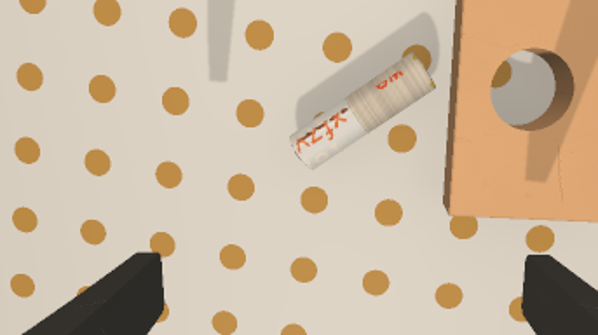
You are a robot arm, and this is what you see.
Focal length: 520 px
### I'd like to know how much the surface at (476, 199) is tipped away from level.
About 0°

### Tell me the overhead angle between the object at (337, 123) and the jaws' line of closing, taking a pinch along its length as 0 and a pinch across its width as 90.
About 34°

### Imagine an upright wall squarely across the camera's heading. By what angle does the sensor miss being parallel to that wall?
About 76°

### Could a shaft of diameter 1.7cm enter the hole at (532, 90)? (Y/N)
Y

